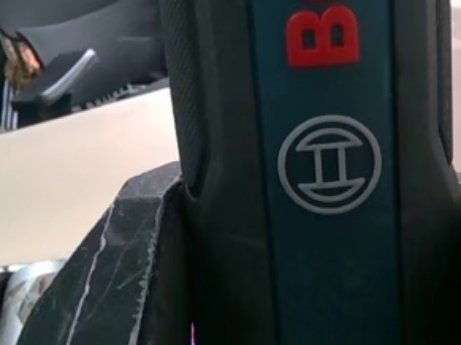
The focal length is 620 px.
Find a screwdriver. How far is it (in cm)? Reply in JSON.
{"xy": [306, 54], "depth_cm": 6.7}
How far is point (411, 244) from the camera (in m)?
0.074
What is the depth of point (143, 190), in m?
0.080
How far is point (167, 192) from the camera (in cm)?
7.8
